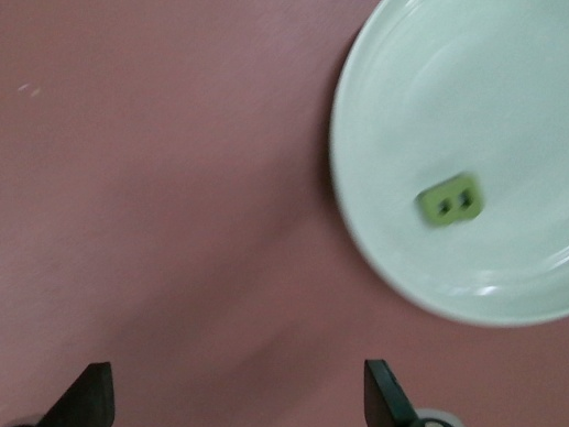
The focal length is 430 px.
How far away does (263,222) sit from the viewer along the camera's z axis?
23.9cm

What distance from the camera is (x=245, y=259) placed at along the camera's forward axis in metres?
0.242

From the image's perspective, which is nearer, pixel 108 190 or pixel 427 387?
pixel 108 190

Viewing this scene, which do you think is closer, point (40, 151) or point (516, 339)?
point (40, 151)

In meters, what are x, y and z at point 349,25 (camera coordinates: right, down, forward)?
(0.034, -0.098, 0.222)

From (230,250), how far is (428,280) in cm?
11.0

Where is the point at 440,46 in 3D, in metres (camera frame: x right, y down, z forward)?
(0.082, -0.087, 0.225)

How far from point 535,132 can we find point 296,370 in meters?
0.192

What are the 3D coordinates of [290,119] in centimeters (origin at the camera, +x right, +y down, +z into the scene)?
(0.3, -5.1, 22.9)

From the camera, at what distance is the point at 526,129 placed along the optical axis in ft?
0.777

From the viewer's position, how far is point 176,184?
23.1 cm

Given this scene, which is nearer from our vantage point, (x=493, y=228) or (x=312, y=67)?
(x=312, y=67)

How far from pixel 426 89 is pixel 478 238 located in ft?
0.290

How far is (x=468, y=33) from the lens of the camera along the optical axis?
22.5 cm

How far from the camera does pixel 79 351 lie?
24.6 centimetres

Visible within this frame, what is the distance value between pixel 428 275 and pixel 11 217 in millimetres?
232

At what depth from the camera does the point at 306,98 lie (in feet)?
0.747

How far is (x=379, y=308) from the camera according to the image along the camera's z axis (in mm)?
253

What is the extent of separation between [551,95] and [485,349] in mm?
151

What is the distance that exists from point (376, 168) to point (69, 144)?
0.545 feet

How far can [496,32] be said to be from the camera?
8.90 inches
